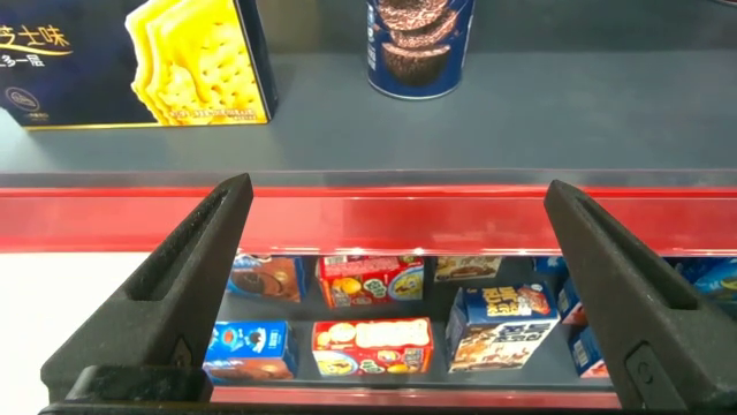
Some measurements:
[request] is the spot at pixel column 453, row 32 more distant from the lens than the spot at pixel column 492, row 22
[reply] No.
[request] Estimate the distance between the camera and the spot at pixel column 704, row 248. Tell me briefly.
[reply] Around 8.0 inches.
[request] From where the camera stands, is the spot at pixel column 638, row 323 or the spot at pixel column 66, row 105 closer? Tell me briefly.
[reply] Should be the spot at pixel column 638, row 323.
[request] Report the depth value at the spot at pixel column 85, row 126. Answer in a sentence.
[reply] The depth is 8.9 inches.
